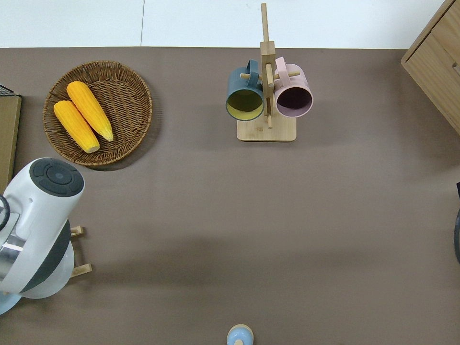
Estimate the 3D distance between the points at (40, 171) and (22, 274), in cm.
13.3
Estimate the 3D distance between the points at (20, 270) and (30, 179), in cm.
11.5
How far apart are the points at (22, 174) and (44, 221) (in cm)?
7.6
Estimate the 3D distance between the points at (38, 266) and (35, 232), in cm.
4.3
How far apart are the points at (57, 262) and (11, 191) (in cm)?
11.9
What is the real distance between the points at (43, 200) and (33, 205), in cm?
1.3
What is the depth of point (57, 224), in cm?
45.5
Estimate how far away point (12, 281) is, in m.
0.416
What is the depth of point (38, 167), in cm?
45.1
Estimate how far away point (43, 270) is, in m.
0.436
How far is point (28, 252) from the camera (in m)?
0.422
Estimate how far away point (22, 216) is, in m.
0.436
